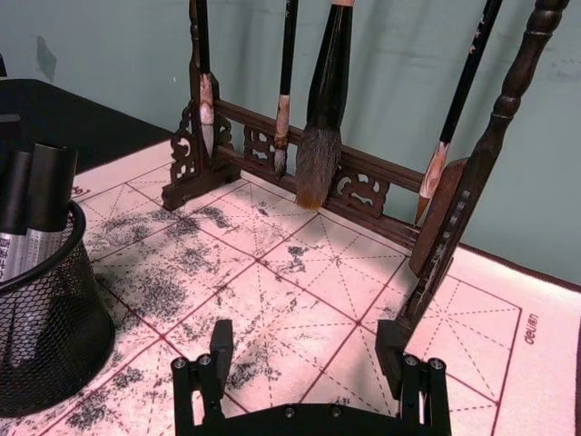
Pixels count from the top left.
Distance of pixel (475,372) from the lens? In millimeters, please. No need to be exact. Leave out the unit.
239
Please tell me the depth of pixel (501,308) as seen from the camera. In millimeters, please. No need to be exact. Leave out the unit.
287
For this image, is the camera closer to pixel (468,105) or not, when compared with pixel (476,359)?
no
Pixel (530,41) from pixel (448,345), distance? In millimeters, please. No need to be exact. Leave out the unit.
197
